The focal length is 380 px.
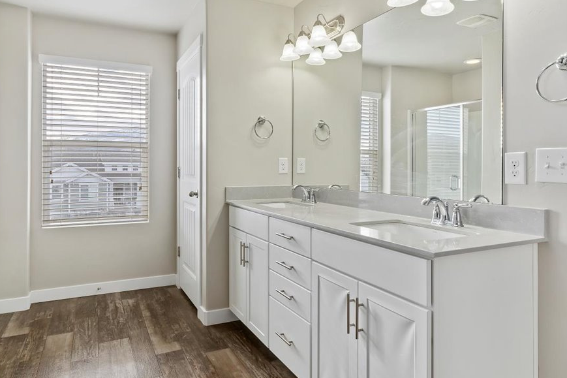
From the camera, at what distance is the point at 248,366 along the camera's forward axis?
7.25 feet

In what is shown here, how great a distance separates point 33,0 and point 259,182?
2.17 m

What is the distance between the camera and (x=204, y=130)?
8.89 ft

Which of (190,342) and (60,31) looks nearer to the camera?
(190,342)

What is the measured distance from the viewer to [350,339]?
1.55 m

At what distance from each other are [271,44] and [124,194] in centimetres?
185

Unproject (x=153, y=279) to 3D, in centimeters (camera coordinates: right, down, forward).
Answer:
(-122, 84, 357)

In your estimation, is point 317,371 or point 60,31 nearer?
point 317,371

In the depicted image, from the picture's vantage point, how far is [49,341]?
2488 mm

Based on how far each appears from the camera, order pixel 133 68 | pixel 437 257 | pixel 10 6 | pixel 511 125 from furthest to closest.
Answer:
pixel 133 68
pixel 10 6
pixel 511 125
pixel 437 257

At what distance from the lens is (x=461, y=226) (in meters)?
1.63

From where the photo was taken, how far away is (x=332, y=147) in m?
2.63

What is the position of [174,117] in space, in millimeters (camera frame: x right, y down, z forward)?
(-1042, -687, 3587)

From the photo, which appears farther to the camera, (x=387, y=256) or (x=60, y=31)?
(x=60, y=31)

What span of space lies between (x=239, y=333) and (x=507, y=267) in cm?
183

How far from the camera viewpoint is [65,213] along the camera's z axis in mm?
3227

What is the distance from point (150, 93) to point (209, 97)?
1.11 metres

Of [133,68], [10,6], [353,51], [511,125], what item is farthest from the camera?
[133,68]

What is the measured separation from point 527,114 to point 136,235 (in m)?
3.13

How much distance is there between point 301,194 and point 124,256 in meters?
1.78

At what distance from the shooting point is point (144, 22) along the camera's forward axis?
3211 millimetres

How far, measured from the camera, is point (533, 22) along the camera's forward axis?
4.66ft

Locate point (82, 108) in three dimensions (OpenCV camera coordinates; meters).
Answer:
(-1.74, -0.70, 3.23)
